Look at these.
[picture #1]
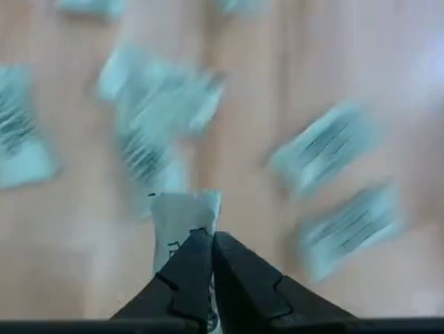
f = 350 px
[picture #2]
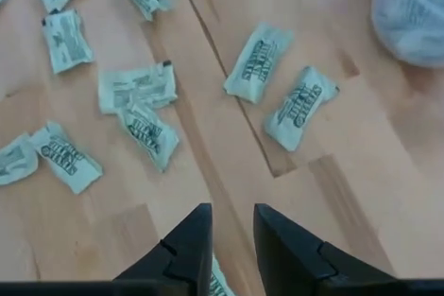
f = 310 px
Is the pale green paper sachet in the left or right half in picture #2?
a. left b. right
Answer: a
